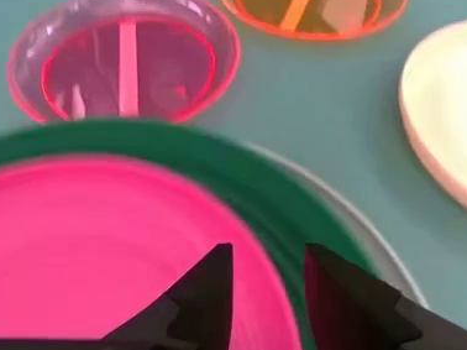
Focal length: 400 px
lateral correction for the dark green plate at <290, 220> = right
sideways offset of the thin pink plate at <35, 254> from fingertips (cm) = left: 9.4
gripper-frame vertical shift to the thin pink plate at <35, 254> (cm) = down: 2.9
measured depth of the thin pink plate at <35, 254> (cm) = 17.2
